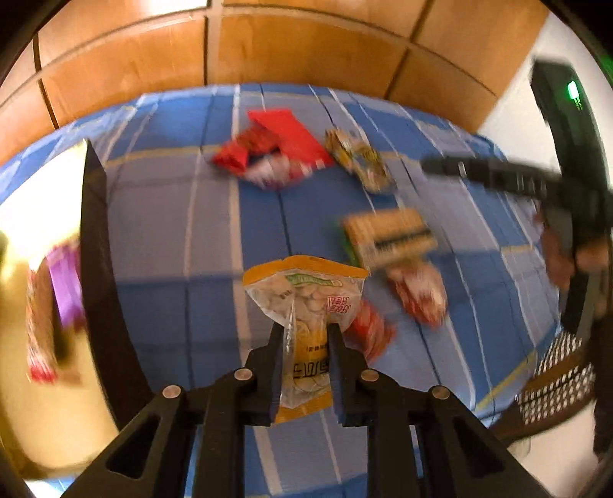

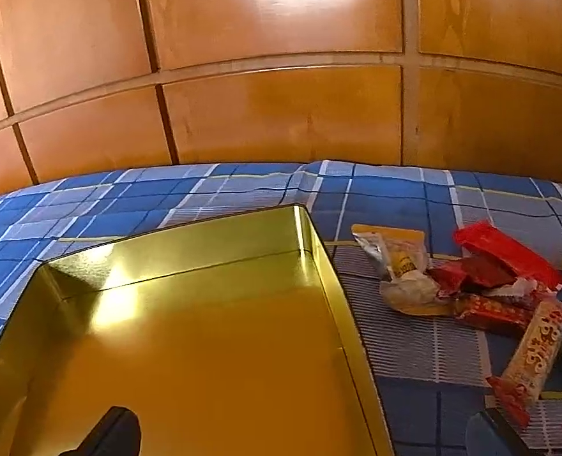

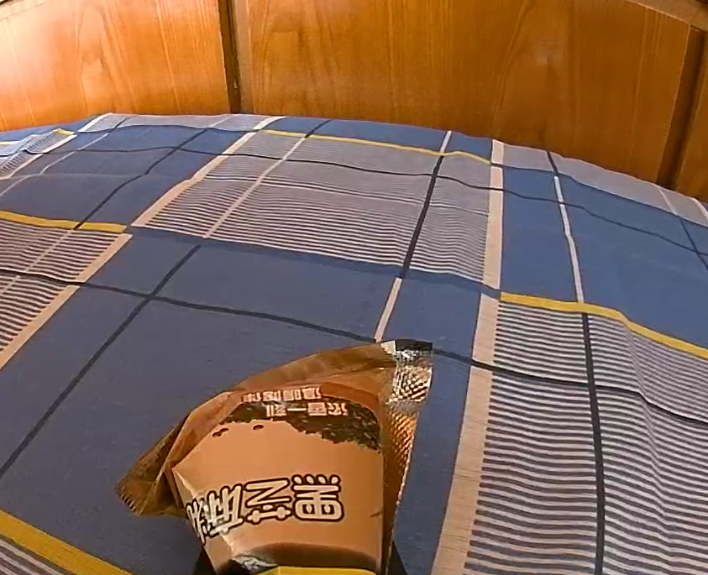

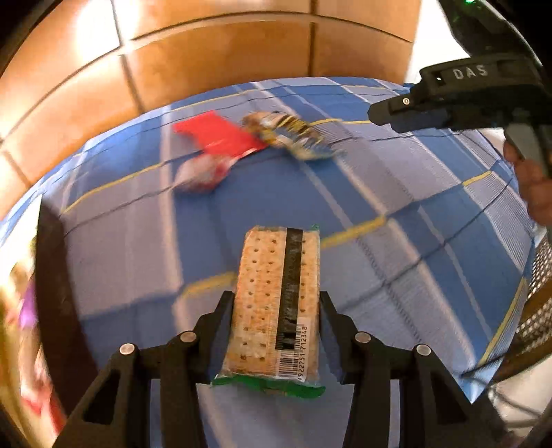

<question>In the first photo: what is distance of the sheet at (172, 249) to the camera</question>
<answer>16.1 cm.</answer>
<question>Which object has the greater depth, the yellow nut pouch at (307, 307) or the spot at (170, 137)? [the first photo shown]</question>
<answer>The spot at (170, 137).</answer>
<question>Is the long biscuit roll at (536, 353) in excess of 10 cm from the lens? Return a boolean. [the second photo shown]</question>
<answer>True</answer>
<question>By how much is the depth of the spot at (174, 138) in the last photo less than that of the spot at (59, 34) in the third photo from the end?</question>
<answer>33.6 cm.</answer>
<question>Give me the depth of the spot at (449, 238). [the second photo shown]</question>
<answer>38.3 cm.</answer>
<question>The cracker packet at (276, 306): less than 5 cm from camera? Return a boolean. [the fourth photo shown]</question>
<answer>False</answer>
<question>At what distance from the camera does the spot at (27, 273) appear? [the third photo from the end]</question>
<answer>43.0 cm.</answer>
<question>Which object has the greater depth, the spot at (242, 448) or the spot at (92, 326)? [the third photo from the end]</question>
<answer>The spot at (92, 326).</answer>
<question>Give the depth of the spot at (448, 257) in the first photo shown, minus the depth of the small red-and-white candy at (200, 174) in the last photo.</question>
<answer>6.2 cm.</answer>
